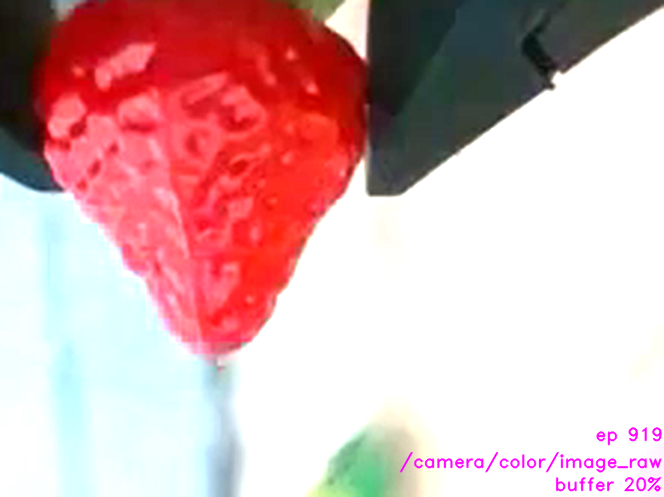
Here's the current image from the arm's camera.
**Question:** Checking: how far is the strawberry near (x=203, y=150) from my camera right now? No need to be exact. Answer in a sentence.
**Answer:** From where the picture was taken, the strawberry near (x=203, y=150) is about 8 cm away.

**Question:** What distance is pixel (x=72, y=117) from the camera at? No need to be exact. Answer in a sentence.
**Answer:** From the lens, pixel (x=72, y=117) is about 9 cm away.

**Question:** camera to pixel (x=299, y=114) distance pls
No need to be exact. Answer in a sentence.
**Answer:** Pixel (x=299, y=114) sits 9 cm from the camera.

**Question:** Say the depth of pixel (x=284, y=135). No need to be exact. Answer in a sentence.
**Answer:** The camera depth at pixel (x=284, y=135) is 9 cm.

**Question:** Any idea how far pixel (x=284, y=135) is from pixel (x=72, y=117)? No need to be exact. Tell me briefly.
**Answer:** Straight-line distance, pixel (x=284, y=135) to pixel (x=72, y=117): 2 cm.

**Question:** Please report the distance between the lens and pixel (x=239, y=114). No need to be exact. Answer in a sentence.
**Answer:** The depth of pixel (x=239, y=114) is 8 cm.

